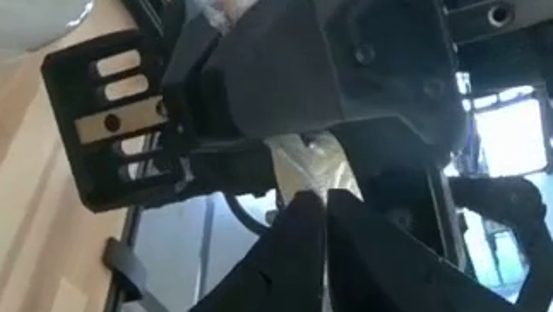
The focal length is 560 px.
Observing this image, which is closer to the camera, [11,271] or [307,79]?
[307,79]

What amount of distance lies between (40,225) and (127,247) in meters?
0.101

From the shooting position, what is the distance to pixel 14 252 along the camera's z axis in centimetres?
38.1

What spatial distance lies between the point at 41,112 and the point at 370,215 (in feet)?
1.341

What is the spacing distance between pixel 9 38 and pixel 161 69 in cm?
6.9

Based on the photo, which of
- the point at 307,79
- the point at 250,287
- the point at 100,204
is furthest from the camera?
the point at 100,204

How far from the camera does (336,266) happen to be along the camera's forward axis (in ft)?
0.307

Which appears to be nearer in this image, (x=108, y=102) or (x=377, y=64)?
(x=377, y=64)

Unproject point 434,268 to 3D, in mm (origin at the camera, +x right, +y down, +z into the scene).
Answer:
(20, 14, 73)

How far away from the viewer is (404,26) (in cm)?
13.3

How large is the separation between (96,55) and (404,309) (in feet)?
0.501

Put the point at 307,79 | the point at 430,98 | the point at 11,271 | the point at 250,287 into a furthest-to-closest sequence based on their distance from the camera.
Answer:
the point at 11,271 → the point at 430,98 → the point at 307,79 → the point at 250,287

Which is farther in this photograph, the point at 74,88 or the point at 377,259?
the point at 74,88

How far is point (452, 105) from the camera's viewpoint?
0.137 metres

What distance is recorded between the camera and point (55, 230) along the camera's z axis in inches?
16.74

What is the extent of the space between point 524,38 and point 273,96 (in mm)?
85

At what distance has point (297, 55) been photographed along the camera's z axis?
111mm

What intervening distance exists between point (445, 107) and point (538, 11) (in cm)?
3.7

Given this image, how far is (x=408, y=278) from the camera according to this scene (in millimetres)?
71

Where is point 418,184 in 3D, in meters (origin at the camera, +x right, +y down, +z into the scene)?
(0.046, 0.009, 0.183)

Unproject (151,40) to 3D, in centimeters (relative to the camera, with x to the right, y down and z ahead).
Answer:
(-4.2, -3.9, 18.4)

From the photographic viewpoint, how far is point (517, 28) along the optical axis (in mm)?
144

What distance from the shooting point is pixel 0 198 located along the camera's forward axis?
0.381 metres
